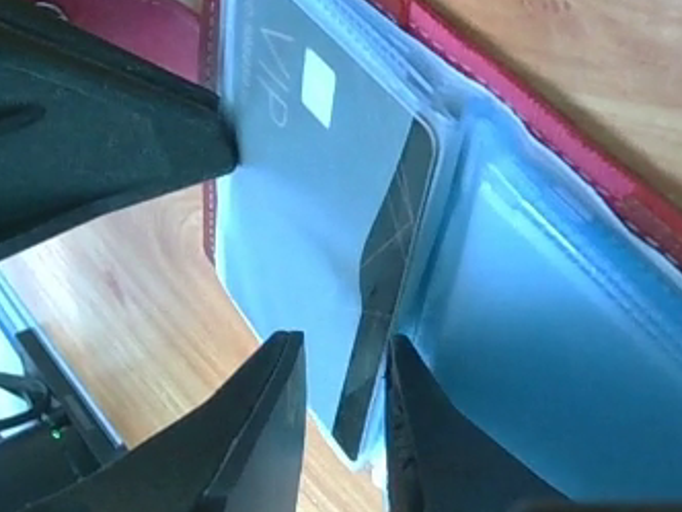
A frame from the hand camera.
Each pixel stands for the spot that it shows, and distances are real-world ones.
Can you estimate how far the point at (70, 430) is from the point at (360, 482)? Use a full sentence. The estimated distance from the point at (70, 430) to the point at (360, 482) is 301 mm.
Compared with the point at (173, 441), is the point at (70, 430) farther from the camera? Yes.
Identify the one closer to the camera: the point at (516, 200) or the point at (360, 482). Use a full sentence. Of the point at (360, 482) and the point at (516, 200), the one nearer the lens is the point at (516, 200).
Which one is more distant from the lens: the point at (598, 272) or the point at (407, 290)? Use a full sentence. Comparing how far the point at (598, 272) and the point at (407, 290) are from the camera, the farther is the point at (407, 290).
